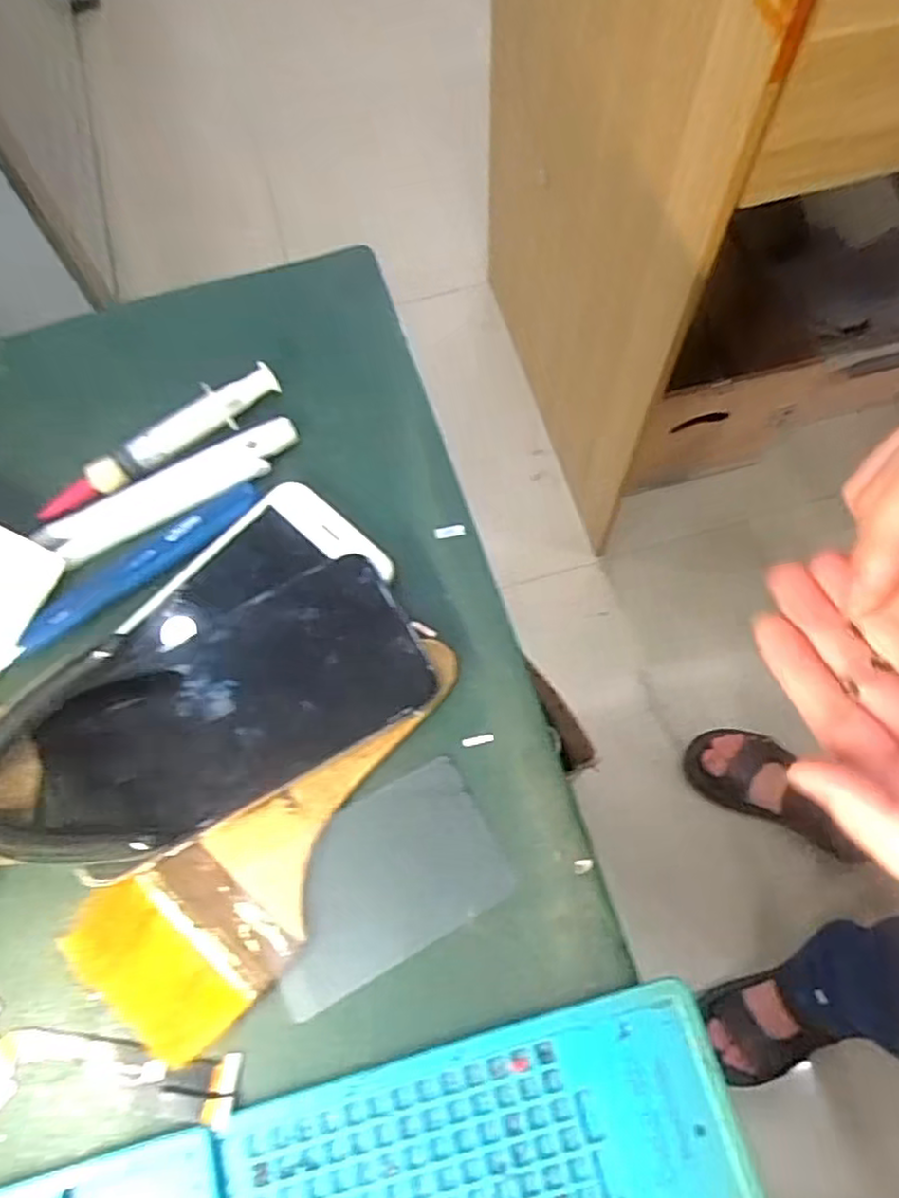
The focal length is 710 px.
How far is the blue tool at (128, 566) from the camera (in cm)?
29.4
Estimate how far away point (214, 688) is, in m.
0.262
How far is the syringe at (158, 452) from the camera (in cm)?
31.5
